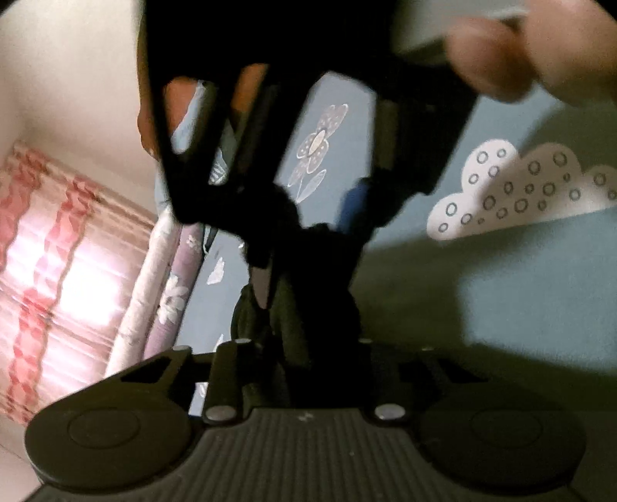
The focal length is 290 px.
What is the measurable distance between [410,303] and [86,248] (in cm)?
247.9

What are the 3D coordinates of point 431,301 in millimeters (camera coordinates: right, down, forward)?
(63, 20, 134)

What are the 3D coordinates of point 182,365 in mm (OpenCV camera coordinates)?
(-40, 33, 82)

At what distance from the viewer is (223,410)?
6.0cm

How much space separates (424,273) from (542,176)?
0.082m

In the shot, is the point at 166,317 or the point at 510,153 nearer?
the point at 510,153

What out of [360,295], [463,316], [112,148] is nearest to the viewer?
[463,316]

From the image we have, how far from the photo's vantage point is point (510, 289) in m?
0.098

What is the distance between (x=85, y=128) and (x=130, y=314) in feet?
5.513

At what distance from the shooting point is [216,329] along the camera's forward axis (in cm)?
42.5

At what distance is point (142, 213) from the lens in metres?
2.095

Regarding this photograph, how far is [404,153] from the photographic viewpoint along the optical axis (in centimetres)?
8.4

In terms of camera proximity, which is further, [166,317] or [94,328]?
[94,328]

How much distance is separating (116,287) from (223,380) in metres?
2.394

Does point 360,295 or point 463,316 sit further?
point 360,295

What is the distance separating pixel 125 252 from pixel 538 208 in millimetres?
2464

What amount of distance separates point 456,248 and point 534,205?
4.8 cm

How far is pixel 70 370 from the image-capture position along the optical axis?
5.252 ft

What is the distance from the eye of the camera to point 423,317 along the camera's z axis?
0.134 meters

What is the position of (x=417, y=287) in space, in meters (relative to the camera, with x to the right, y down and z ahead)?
(0.060, 0.014, 0.145)

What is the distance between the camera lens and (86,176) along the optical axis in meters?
1.854

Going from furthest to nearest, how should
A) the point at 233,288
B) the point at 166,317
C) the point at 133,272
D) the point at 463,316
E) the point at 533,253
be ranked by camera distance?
the point at 133,272, the point at 166,317, the point at 233,288, the point at 463,316, the point at 533,253

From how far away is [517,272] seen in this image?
0.322ft
